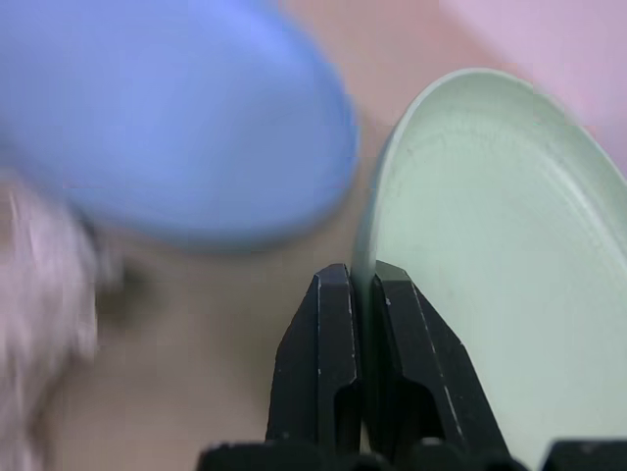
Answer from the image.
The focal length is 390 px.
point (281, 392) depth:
6cm
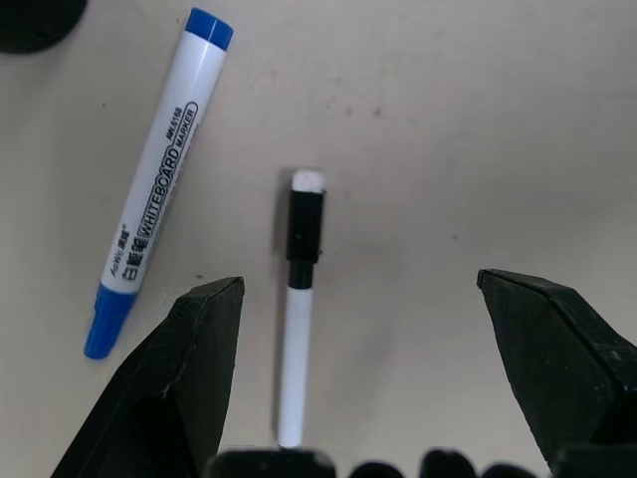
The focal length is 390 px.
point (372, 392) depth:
15cm
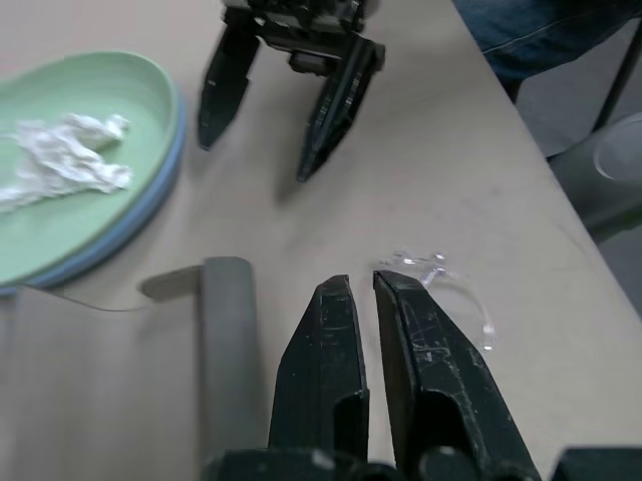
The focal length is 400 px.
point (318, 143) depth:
18cm
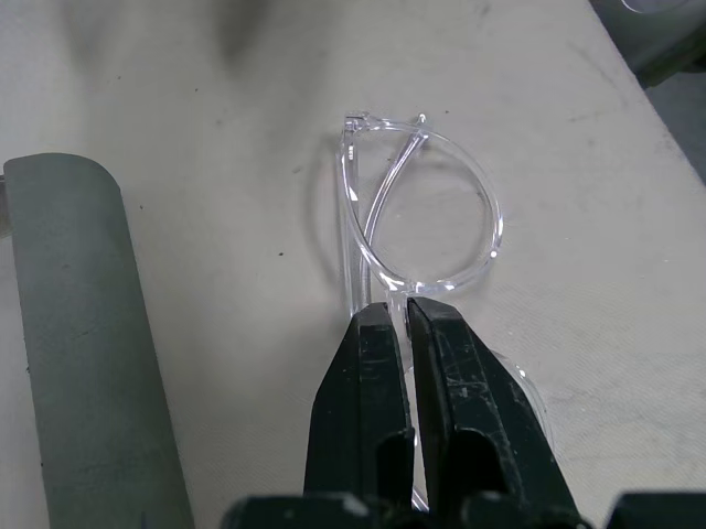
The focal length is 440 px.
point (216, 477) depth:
11cm
